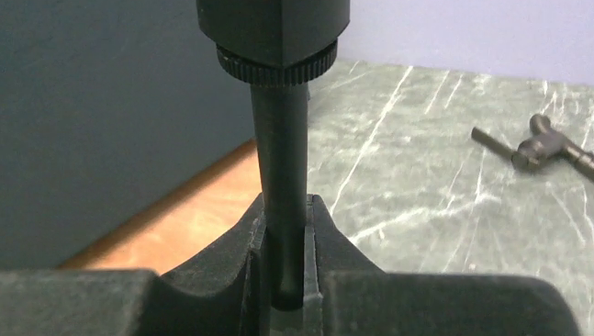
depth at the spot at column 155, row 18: 312 mm
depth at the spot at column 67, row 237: 310 mm
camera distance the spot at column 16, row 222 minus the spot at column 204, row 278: 213 mm
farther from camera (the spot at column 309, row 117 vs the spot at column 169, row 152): the spot at column 309, row 117
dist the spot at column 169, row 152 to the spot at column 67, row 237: 100 mm
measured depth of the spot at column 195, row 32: 333 mm
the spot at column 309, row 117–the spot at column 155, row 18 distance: 197 mm
